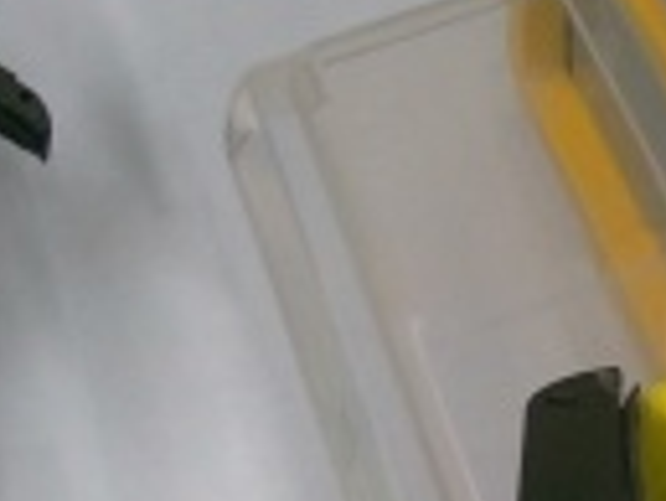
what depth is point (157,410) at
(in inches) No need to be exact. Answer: 15
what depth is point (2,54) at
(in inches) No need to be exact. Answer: 18
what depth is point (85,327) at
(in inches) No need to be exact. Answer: 15
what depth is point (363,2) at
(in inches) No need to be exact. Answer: 18
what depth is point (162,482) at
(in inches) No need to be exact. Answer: 14
